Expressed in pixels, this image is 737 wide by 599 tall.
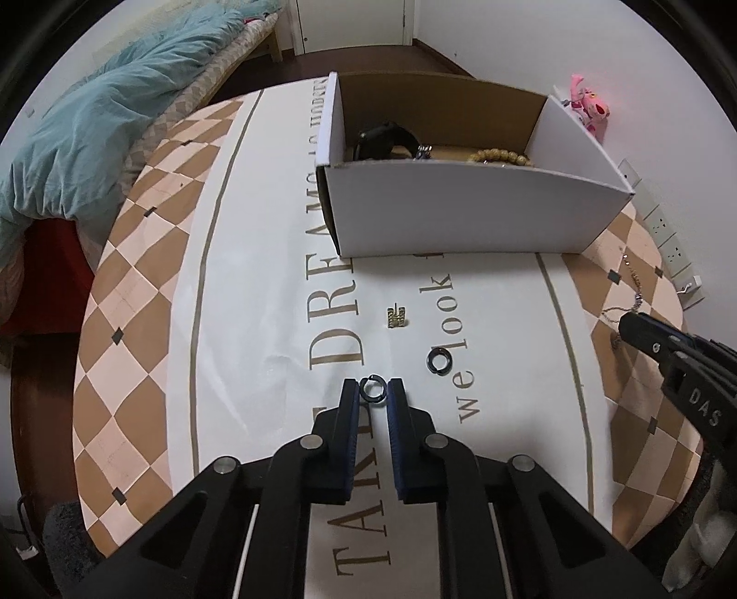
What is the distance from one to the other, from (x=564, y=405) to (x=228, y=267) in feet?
0.73

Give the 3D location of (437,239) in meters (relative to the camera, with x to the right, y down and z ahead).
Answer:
(0.037, -0.041, 0.151)

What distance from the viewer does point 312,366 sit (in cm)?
14.2

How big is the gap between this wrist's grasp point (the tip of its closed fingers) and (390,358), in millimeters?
20

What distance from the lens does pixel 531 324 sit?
0.485ft

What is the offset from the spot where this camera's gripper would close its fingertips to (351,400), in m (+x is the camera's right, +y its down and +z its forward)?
(-0.007, -0.001, -0.024)

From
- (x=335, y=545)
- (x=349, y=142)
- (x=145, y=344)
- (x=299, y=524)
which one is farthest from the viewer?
(x=349, y=142)

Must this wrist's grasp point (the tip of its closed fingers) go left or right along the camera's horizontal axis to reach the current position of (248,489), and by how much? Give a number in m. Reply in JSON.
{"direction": "left", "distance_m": 0.032}

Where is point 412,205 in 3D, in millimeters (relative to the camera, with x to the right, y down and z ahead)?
(20, -50, 125)

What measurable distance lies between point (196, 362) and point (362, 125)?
0.672 ft

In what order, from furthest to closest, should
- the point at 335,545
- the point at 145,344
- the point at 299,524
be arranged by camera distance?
the point at 145,344 > the point at 335,545 > the point at 299,524

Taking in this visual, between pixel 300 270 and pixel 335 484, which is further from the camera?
pixel 300 270

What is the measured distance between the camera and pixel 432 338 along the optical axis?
0.15m

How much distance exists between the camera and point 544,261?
0.16m

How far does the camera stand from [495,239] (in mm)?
153

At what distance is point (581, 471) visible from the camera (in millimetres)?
112

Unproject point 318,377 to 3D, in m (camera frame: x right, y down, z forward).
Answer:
(-0.026, 0.032, 0.139)

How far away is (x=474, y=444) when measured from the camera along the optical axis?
0.408 ft

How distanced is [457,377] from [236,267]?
14.7 cm

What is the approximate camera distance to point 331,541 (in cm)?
10.6

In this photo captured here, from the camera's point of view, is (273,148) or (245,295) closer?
(245,295)

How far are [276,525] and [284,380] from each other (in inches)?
3.87

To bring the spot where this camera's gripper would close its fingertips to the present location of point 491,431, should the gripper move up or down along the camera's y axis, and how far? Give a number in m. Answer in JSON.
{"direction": "down", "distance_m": 0.025}

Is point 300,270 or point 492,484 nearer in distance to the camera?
point 492,484

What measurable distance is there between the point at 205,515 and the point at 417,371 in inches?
4.53

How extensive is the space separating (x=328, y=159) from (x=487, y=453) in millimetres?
154

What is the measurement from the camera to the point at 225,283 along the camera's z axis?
0.529 ft
